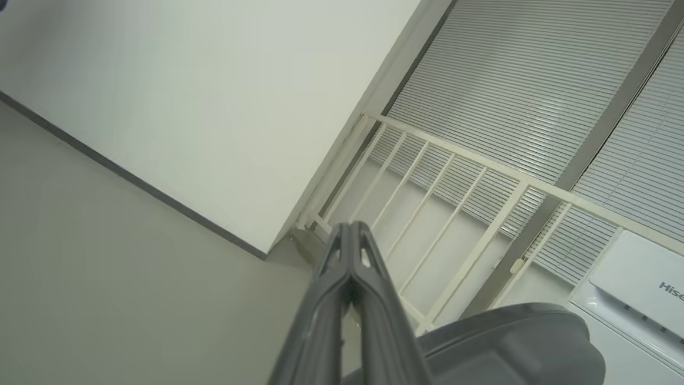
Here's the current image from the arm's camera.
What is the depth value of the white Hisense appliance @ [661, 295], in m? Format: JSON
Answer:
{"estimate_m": 0.341}
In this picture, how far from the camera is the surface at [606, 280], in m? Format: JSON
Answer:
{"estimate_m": 0.382}
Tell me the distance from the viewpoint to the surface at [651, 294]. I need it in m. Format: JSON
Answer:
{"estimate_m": 0.348}
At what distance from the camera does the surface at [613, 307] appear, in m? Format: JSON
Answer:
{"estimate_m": 0.369}
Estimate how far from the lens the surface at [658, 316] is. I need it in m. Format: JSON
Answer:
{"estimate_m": 0.335}
